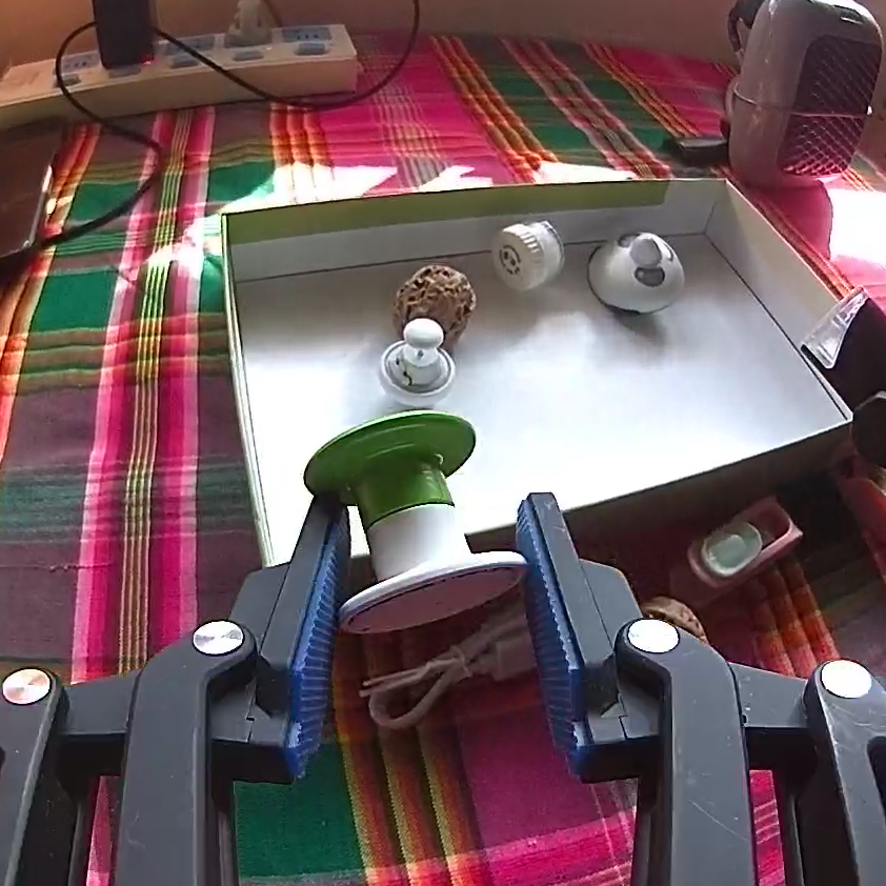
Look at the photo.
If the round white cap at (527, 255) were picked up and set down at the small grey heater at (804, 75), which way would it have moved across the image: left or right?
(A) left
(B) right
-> B
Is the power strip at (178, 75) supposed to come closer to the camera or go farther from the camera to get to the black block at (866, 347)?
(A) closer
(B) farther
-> A
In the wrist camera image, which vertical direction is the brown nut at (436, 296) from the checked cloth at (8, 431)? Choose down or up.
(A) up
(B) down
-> A
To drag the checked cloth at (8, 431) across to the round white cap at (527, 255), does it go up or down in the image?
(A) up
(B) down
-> A
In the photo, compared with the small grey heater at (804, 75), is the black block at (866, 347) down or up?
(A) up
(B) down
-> B
